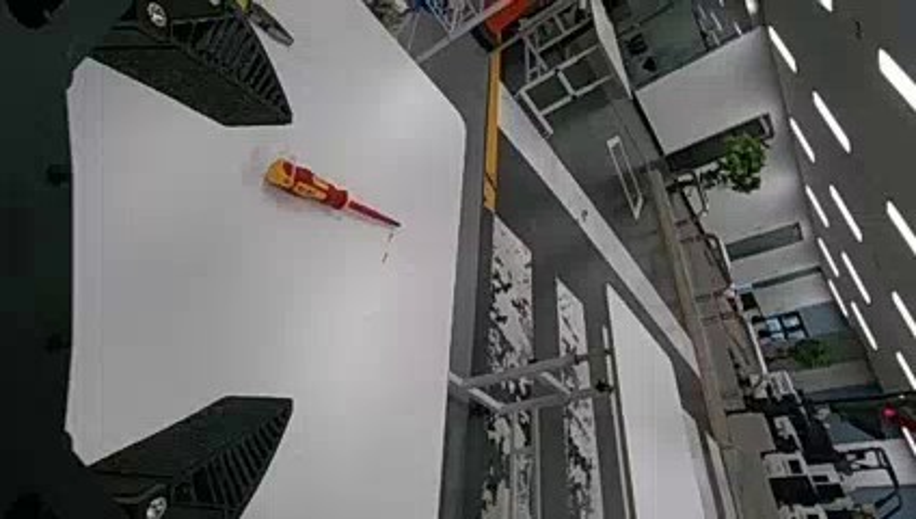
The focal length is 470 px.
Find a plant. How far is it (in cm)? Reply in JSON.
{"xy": [739, 167], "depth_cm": 726.2}
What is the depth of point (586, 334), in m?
3.176
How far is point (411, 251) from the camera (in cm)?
64.7
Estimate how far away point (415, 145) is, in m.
0.749
